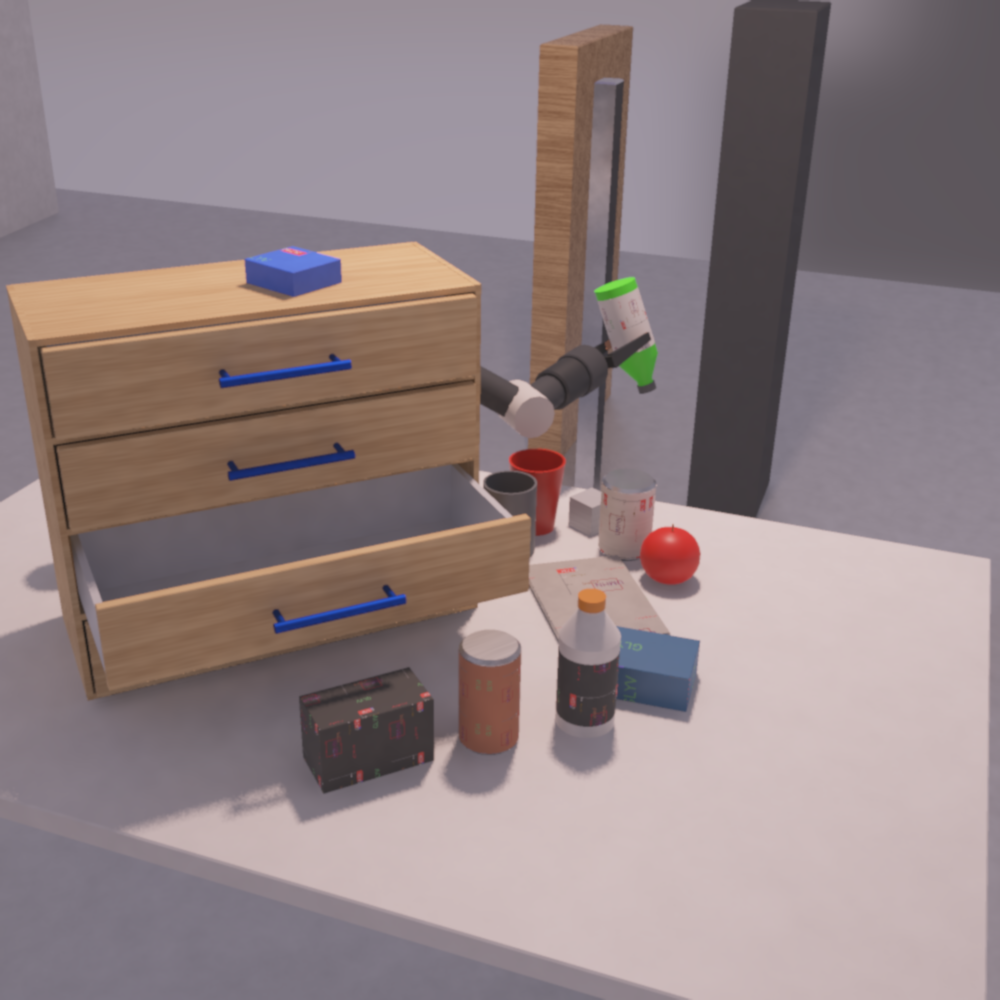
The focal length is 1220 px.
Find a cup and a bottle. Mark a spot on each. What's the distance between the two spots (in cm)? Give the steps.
Cup: at (546, 480), depth ≈ 169.9 cm
Bottle: at (628, 328), depth ≈ 194.1 cm
Difference in the image plane ≈ 28.3 cm
Depth difference = 194.1 - 169.9 = 24.2 cm
Distance = sqrt(difference in the image plane^2 + depth difference^2) = sqrt(28.3^2 + 24.2^2) = 37.2 cm
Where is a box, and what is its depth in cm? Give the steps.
Pixel: (367, 729)
Opposite edges: (302, 747), (433, 712)
Size in pixels = sqrt((433 - 302)^2 + (747 - 712)^2) = 136 px
True size ≈ 14.0 cm
Depth = focal length * true size / size in pixels = 1220 * 14.0 / 136 = 125.6 cm
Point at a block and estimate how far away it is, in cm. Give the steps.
Pixel: (585, 511)
Opposite edges: (583, 532), (585, 490)
Size in pixels = sqrt((585 - 583)^2 + (532 - 490)^2) = 42 px
True size ≈ 6.1 cm
Depth = focal length * true size / size in pixels = 1220 * 6.1 / 42 = 177.2 cm
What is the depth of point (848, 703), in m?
1.400
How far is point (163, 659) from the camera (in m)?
1.218
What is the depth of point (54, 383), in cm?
120.4
